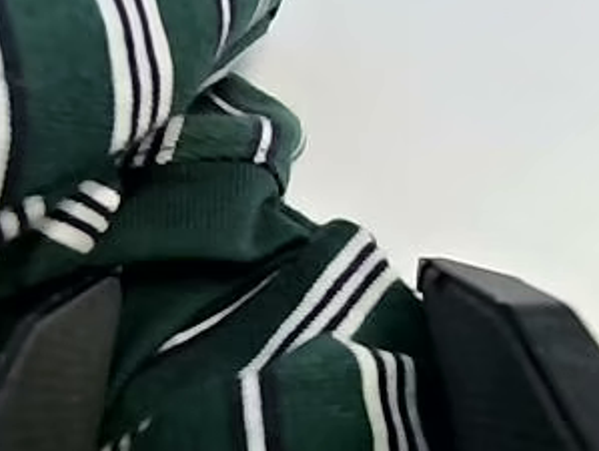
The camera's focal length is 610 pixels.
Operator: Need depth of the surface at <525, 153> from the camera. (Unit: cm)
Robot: Estimated at 15.0 cm.
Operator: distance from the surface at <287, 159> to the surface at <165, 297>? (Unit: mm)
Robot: I'd say 41 mm.
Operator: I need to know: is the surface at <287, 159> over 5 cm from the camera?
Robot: Yep
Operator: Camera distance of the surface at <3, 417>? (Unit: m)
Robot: Around 0.062 m.
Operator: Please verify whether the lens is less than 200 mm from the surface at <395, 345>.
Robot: Yep
